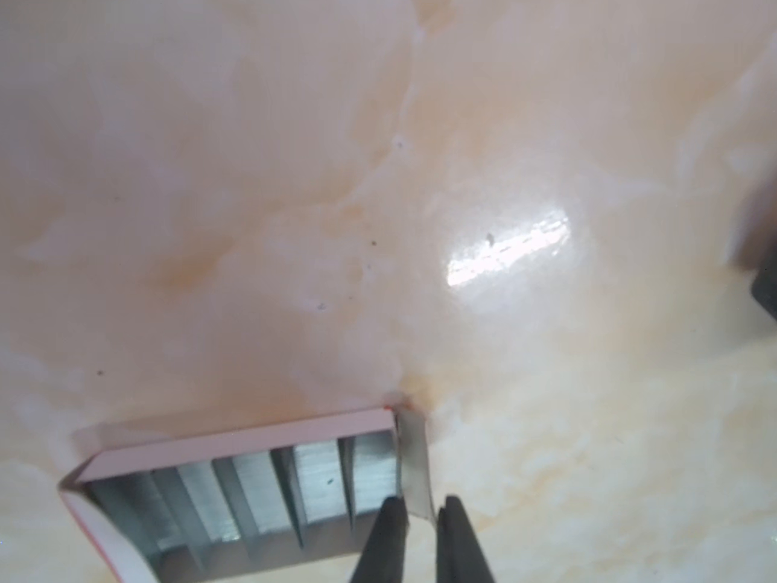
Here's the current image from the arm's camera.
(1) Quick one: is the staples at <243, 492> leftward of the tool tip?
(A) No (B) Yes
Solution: B
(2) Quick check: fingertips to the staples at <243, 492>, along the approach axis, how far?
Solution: 9 millimetres
